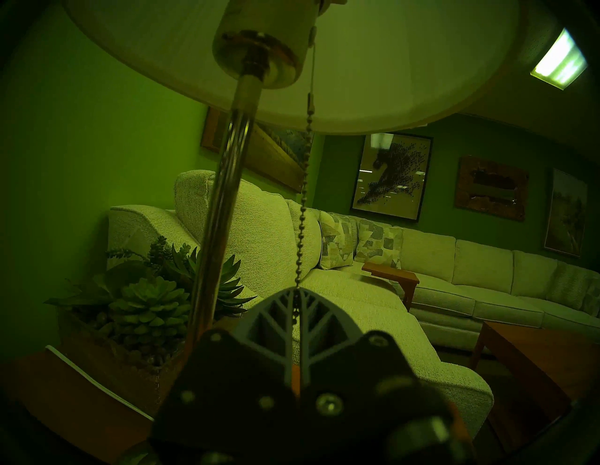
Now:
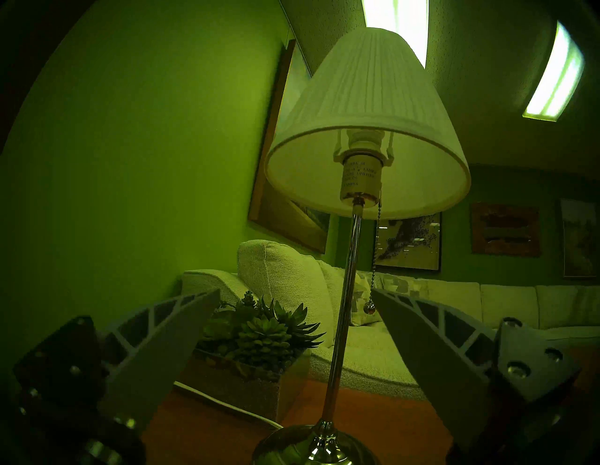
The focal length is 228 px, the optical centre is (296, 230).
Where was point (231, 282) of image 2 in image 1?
[161, 222]
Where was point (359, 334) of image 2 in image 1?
[325, 279]
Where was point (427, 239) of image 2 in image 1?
[410, 187]
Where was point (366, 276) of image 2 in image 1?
[341, 220]
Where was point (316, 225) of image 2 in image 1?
[292, 160]
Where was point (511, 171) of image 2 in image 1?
[508, 129]
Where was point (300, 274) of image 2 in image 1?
[254, 215]
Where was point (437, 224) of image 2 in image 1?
[422, 173]
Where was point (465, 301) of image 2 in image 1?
[438, 254]
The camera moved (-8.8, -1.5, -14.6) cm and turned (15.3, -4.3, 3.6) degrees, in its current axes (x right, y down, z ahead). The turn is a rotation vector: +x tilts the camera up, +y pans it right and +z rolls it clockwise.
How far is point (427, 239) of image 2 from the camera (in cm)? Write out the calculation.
Match in image 1: (410, 187)
Lens distortion: small
Corrected for the turn = (410, 187) rotated by (-15.3, 4.3, -3.6) degrees = (429, 240)
Disparity in x = 429 − 427 = 2 px, too small to triangulate
Estimated depth ≈ 262.2 cm
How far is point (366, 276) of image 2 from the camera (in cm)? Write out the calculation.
Match in image 1: (341, 220)
Lens distortion: small
Corrected for the turn = (341, 220) rotated by (-15.3, 4.3, -3.6) degrees = (362, 279)
Disparity in x = 362 − 366 = -4 px, too small to triangulate
Estimated depth ≈ 194.4 cm
